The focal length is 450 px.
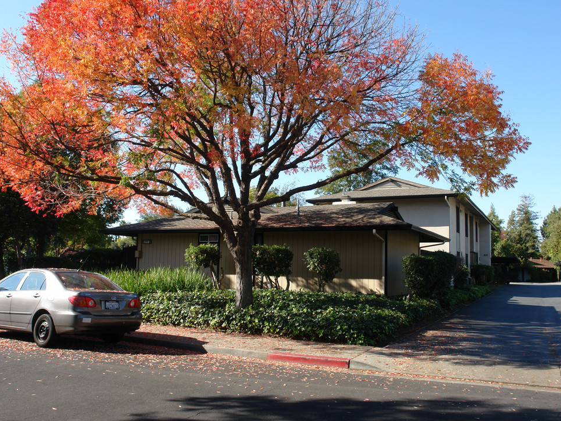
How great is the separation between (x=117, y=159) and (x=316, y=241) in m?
8.63

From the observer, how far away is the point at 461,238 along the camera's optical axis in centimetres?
2951

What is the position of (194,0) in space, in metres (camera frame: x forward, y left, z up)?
(9.36, 1.79, 4.39)

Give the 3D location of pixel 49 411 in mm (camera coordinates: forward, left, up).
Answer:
(4991, 2572, -2241)

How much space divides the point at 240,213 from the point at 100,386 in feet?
20.4

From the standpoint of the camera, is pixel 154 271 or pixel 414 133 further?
pixel 154 271

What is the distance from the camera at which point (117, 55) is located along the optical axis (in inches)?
376

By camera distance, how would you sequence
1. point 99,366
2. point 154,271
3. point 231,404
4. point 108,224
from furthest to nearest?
point 108,224, point 154,271, point 99,366, point 231,404

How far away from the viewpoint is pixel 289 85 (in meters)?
10.4

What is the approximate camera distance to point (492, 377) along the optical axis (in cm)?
714

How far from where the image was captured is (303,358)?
27.2 feet

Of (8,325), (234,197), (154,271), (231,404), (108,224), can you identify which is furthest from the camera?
(108,224)

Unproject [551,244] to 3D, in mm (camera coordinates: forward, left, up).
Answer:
(63490, -38545, -4857)

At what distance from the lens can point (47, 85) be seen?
32.5 feet

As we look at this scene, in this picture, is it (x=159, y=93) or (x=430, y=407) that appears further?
(x=159, y=93)

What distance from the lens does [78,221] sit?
1284 inches

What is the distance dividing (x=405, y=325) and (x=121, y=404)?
26.8ft

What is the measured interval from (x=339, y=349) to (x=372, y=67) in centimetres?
665

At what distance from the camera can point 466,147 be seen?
34.0 feet

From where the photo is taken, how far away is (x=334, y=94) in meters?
10.2

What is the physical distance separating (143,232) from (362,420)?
1617 centimetres

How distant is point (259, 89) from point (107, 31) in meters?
4.13
